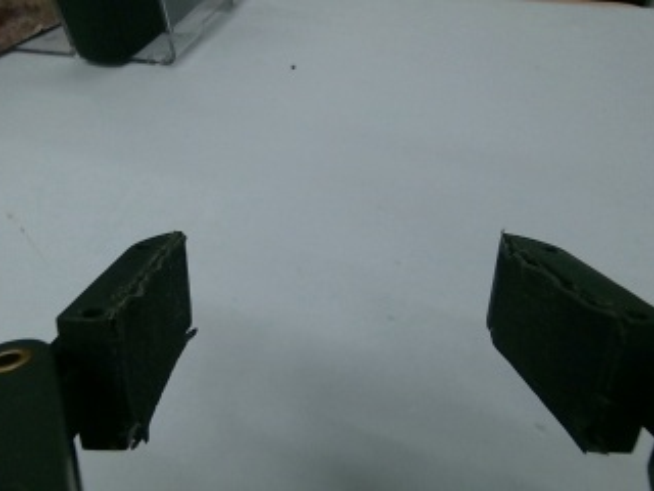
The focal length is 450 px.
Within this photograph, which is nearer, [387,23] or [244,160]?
[244,160]

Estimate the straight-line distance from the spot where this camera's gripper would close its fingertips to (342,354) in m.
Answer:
0.05

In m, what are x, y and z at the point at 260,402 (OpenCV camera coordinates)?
(-0.021, 0.049, 0.138)

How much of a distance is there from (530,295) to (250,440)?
3.50 inches

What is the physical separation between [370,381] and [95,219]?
0.458ft

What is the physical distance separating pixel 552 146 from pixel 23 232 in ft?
0.83

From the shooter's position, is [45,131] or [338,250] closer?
[338,250]

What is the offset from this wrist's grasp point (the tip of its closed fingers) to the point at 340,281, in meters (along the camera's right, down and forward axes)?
(0.002, 0.007, 0.057)

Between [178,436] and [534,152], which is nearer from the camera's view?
[178,436]

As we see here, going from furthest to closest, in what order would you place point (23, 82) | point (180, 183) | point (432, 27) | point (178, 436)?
1. point (432, 27)
2. point (23, 82)
3. point (180, 183)
4. point (178, 436)

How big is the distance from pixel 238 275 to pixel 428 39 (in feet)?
0.77

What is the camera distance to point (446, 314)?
16.0 centimetres

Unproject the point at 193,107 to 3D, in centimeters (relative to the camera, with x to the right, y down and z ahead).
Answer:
(-7.9, -8.1, 25.6)

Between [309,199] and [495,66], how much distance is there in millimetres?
170

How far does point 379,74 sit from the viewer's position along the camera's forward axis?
28.0 cm

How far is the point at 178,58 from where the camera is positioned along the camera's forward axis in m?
0.30

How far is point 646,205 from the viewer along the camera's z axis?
0.20 meters

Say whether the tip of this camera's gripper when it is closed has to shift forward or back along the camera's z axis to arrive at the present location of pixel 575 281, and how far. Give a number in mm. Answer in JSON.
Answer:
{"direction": "back", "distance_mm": 34}

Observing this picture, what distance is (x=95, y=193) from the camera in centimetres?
20.5

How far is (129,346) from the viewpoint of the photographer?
0.07 meters

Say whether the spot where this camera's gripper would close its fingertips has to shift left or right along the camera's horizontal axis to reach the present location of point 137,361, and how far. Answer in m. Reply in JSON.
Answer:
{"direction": "left", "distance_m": 0.034}

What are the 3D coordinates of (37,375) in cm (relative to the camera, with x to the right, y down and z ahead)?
(-3.9, 1.8, 5.8)

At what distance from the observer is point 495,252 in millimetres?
179

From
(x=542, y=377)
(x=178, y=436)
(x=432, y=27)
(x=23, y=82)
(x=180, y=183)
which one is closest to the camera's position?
(x=542, y=377)

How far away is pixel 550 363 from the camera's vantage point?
0.08 m

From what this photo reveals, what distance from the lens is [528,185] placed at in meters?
0.21

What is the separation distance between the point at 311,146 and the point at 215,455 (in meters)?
0.15
